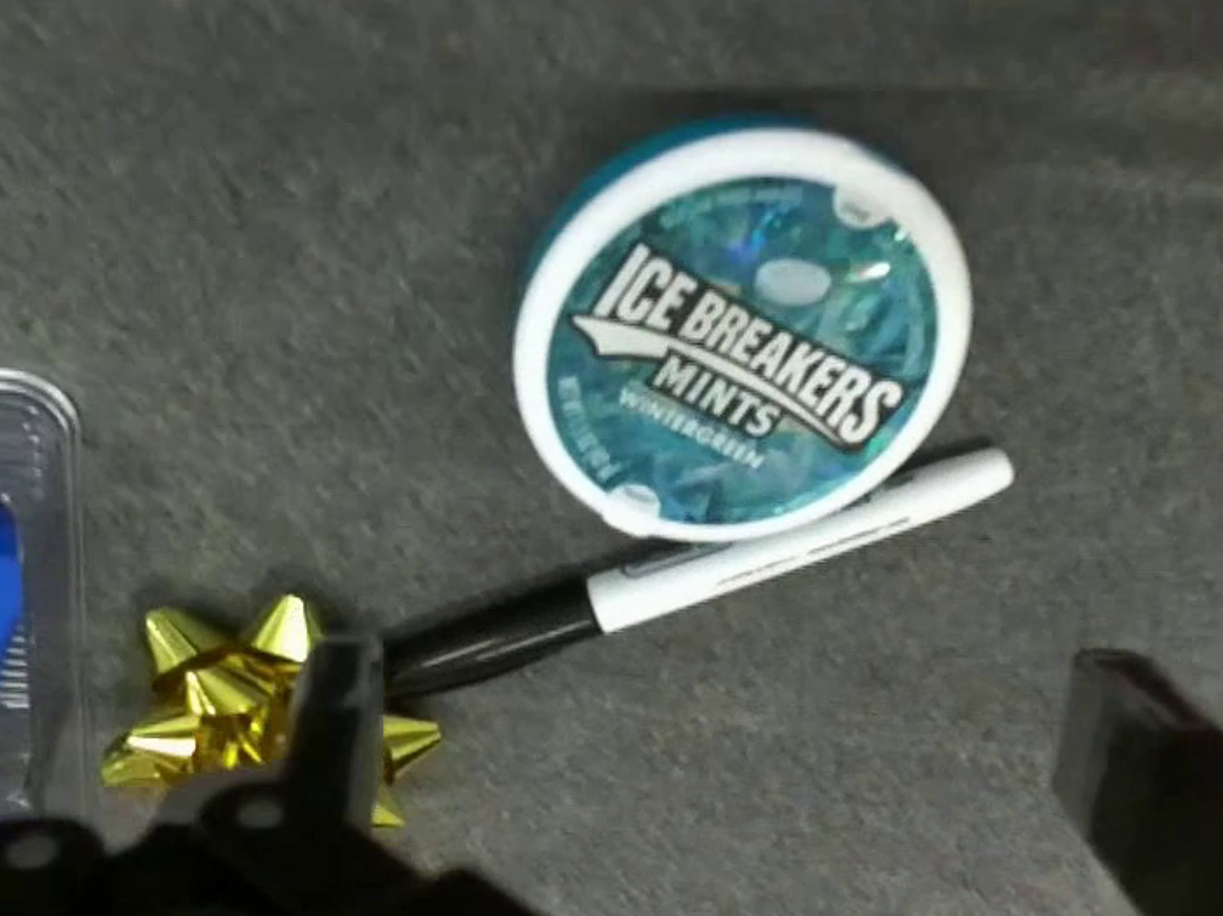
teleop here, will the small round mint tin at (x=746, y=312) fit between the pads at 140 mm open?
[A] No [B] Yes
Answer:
B
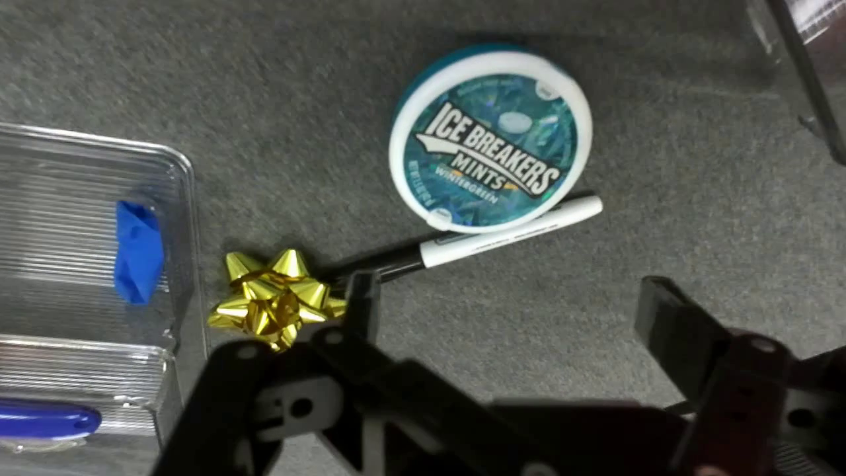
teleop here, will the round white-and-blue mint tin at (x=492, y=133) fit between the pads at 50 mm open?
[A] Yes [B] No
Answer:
B
